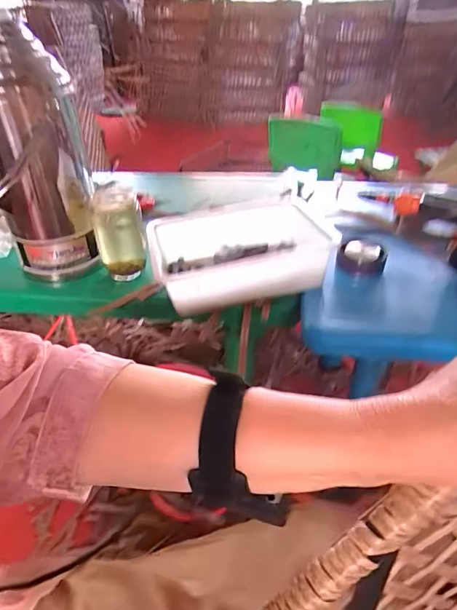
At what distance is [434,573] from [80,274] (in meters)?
0.638

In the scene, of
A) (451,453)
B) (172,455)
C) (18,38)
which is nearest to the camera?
(451,453)

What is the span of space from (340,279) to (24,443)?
1.781 feet

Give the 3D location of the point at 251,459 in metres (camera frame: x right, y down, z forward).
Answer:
(0.013, 0.088, 0.243)

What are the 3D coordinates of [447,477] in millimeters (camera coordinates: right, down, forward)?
(111, 88, 217)

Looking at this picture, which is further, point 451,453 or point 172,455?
point 172,455

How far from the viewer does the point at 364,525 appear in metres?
0.259

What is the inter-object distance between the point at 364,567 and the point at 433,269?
57.3 centimetres

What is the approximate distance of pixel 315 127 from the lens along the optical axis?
1635mm

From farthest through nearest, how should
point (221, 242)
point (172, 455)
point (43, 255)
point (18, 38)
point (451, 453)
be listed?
point (221, 242) → point (43, 255) → point (18, 38) → point (172, 455) → point (451, 453)

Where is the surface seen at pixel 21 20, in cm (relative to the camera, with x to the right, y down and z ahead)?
(-26.7, -36.7, 54.8)

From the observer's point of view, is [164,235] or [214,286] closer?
[214,286]

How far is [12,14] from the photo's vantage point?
0.539 meters

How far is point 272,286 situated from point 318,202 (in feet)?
1.536

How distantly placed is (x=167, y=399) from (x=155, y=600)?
213 mm

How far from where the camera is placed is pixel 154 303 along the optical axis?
0.694 m

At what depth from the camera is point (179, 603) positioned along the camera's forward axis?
13.84 inches

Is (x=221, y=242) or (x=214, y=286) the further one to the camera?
(x=221, y=242)

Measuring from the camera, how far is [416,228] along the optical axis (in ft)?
2.614

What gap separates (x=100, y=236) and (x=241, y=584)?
530 mm

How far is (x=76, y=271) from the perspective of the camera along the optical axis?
73.3cm

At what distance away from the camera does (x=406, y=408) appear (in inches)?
8.96

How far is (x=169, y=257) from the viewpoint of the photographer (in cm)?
77.8
